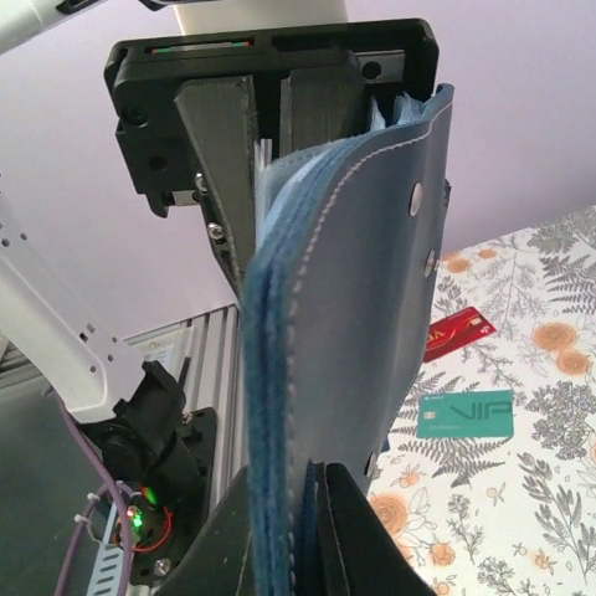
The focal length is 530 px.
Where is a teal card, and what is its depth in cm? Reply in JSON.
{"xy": [471, 415], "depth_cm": 49.7}
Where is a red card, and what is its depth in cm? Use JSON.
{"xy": [463, 328], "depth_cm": 59.0}
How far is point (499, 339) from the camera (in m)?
0.56
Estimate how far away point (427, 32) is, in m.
0.16
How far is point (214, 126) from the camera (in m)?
0.14
